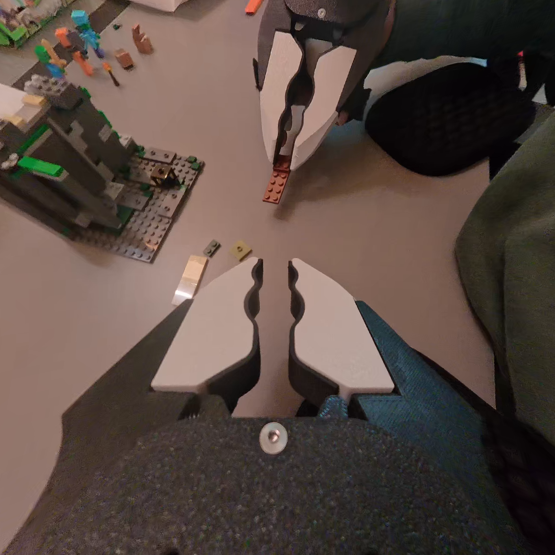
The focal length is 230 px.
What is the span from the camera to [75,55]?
0.301m

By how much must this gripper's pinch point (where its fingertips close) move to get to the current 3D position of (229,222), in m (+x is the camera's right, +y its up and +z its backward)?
(-0.046, 0.045, -0.087)

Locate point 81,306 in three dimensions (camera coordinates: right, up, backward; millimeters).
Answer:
(-169, -25, -200)

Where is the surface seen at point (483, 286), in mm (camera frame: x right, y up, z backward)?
(164, -7, -185)

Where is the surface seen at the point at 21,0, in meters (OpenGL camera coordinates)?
(-0.373, 0.403, -0.339)

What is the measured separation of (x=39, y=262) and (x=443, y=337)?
36.0 cm

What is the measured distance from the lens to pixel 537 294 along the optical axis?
14.7cm

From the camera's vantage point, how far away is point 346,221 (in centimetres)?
22.9

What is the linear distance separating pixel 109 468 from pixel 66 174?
20.0cm

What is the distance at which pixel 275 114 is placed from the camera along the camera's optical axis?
19.7cm

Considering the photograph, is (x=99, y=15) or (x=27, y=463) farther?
(x=99, y=15)

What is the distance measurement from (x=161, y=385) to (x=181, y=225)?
0.196 metres

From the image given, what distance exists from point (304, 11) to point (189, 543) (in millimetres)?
275

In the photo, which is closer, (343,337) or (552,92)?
(343,337)

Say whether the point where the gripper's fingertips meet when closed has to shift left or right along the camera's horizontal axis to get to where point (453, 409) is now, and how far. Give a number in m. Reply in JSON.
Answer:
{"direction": "right", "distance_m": 0.046}

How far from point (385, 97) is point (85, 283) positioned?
0.372 meters

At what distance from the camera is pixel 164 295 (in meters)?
0.203

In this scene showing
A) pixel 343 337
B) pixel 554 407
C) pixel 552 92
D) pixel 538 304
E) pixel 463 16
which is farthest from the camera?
pixel 552 92

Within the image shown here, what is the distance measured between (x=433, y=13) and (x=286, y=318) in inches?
11.68

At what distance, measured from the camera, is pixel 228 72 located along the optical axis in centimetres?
32.0

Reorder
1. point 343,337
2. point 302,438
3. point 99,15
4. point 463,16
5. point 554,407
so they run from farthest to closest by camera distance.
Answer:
point 99,15, point 463,16, point 554,407, point 343,337, point 302,438

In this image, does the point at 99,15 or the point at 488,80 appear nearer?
the point at 488,80

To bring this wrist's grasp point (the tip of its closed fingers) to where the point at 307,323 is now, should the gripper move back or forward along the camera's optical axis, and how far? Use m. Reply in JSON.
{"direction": "back", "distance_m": 0.060}

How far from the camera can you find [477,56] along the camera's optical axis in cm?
24.6

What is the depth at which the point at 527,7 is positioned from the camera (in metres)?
0.200

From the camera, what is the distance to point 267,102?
0.196 m

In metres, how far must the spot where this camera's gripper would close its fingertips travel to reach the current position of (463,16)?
0.285
